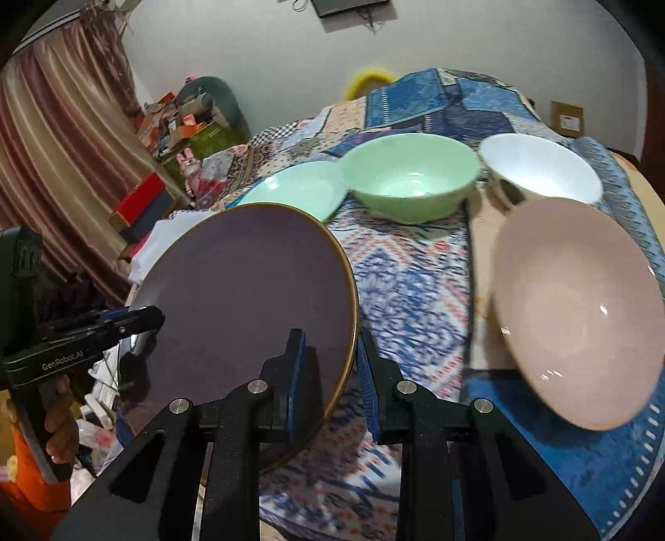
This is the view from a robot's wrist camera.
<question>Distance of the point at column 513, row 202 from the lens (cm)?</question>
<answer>18.6</answer>
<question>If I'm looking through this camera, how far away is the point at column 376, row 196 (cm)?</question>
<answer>20.0</answer>
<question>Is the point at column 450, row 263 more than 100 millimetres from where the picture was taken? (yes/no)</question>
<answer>yes</answer>
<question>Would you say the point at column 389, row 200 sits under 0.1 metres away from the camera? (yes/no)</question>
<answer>no</answer>
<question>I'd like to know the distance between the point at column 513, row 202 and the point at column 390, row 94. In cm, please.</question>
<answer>64.6</answer>
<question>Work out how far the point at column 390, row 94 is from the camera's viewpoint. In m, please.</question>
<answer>0.616</answer>
